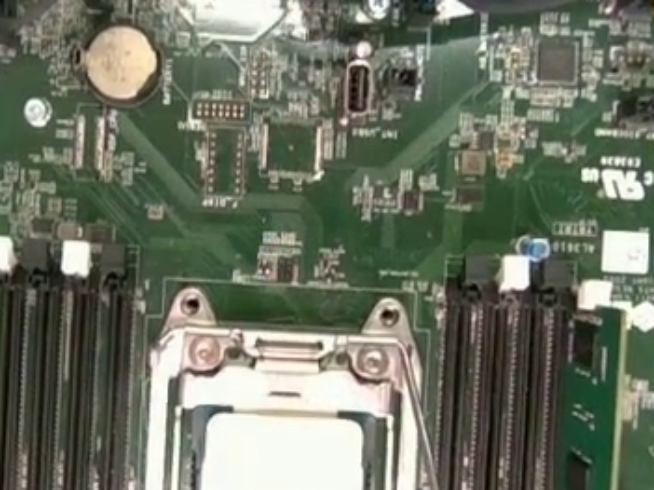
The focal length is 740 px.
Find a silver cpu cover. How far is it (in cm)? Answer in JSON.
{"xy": [263, 410], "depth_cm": 20.2}
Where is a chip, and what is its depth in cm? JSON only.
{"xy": [558, 66], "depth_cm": 20.9}
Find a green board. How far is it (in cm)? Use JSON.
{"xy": [239, 185], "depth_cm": 20.9}
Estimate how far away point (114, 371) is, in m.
0.206
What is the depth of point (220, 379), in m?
0.201
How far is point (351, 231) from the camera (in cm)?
20.9
